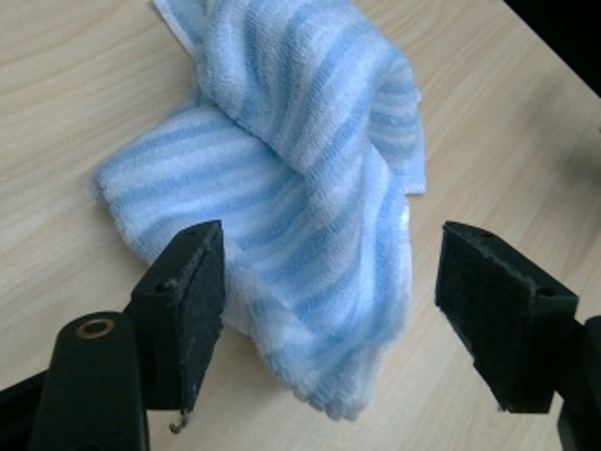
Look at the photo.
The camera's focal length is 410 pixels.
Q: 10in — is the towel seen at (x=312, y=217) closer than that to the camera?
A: Yes
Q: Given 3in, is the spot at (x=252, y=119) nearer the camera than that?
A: No
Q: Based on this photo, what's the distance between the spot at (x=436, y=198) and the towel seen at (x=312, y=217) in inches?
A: About 5.3in
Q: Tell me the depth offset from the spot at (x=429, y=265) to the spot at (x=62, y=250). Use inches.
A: About -2.6in
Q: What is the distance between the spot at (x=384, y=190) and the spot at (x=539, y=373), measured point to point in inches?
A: About 5.4in
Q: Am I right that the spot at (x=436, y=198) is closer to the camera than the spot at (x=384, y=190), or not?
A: No
